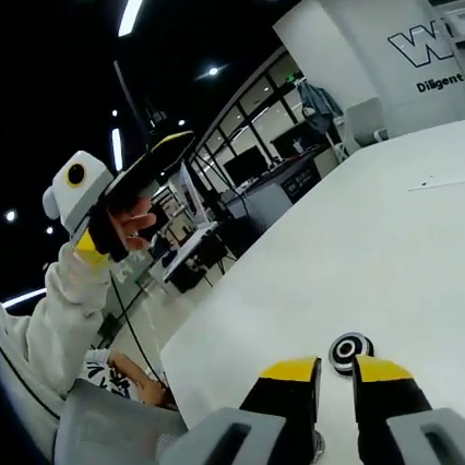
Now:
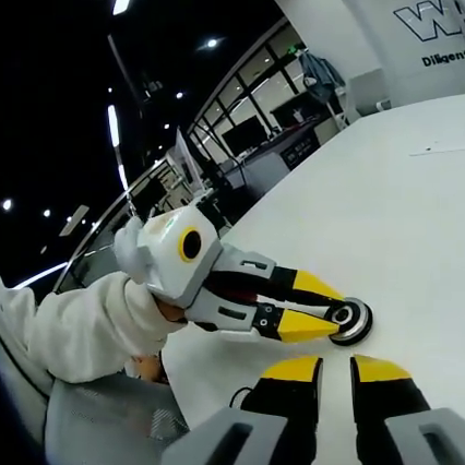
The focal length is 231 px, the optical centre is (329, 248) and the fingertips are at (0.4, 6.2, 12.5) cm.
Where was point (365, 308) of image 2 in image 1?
[366, 341]
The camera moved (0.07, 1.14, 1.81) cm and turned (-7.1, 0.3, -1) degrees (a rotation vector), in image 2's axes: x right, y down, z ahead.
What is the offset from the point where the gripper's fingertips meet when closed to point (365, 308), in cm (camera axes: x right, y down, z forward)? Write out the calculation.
Same point in image 1: (366, 341)
Lens distortion: small
With the camera's turn undone = (366, 341) rotated by (7.1, -0.3, 1) degrees = (362, 310)
Disparity in x = 362 - 365 = -3 px, too small to triangulate
Depth by eye ≈ 18.8 cm
Right of the camera = (x - centre x) · depth / focal length = (365 - 329) · 18.8 / 231 = 2.9 cm
Down from the camera = (y - centre y) · depth / focal length = (308 - 248) · 18.8 / 231 = 4.9 cm
From the fingertips = (right, down, depth) - fingertips = (2.9, 4.9, 18.8) - (0.4, 6.2, 12.5) = (2.5, -1.3, 6.3) cm
Would closing now pinch that exact spot? no
